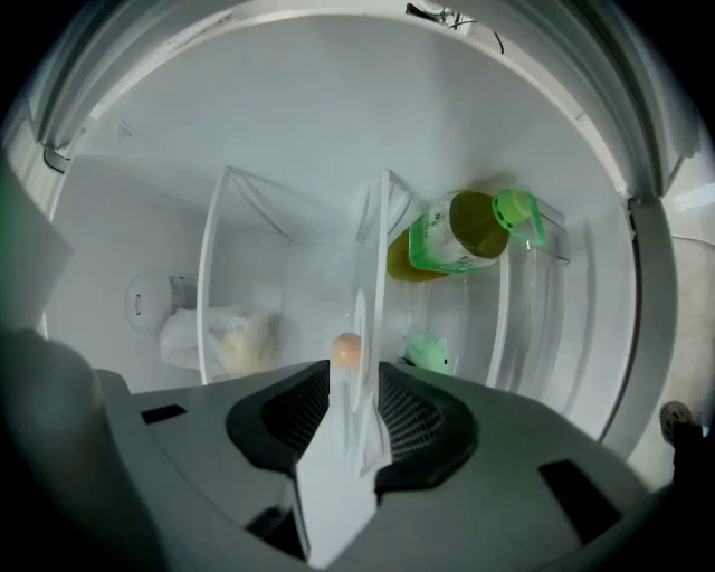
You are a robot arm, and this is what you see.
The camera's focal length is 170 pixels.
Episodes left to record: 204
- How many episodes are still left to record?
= 204 episodes
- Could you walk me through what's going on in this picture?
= A gripper with two dark, ridged fingers reaches into what looks like the inside of a white refrigerator. Near the fingertips is a smooth, light-brown egg beside a white divider, with a green-capped container of yellowish-green liquid to the right. Some pale plastic bags sit in the compartment on the left.
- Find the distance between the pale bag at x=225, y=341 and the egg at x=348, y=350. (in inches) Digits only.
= 9.8
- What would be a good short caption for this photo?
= Gripper reaching into a white fridge
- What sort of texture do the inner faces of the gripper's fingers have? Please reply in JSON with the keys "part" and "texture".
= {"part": "inner faces of the gripper fingers", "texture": "ridged"}
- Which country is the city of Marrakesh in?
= Marrakesh is in Morocco.
